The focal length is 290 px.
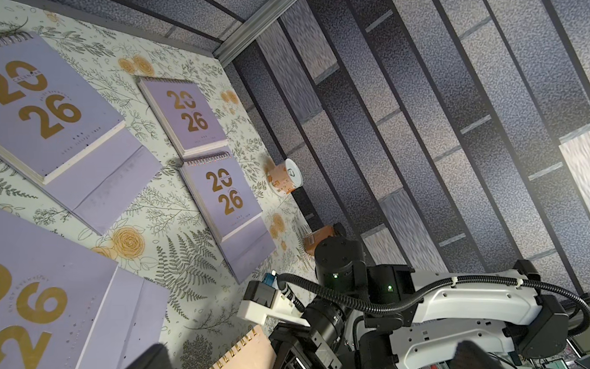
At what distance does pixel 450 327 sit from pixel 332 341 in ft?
0.826

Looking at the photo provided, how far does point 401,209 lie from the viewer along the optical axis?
0.796m

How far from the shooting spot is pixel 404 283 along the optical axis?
0.428 meters

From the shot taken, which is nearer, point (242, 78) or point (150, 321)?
point (150, 321)

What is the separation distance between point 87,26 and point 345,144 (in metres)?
0.592

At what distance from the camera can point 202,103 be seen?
63.3 centimetres

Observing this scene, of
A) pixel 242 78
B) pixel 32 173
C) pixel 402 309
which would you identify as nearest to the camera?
pixel 32 173

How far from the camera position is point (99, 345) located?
0.306 metres

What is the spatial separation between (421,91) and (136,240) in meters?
0.686

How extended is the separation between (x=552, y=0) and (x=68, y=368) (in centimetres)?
98.1

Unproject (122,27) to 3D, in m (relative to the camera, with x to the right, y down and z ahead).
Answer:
(-0.320, -0.276, 0.567)

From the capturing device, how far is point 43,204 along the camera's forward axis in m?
0.325

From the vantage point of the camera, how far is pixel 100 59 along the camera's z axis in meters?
0.475

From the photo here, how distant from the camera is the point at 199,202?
496mm

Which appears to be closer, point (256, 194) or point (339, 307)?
point (339, 307)

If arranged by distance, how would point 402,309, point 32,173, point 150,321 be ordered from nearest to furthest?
point 32,173 → point 150,321 → point 402,309

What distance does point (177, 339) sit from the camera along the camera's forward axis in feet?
1.216

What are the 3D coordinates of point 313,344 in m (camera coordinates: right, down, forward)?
(0.025, 0.193, 0.371)

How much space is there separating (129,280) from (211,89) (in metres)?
0.482

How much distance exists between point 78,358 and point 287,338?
0.222 m

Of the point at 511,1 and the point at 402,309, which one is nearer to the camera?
the point at 402,309

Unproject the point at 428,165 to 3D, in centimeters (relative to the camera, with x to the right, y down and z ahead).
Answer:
(35.3, -4.6, 75.0)

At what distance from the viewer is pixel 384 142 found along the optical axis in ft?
2.548
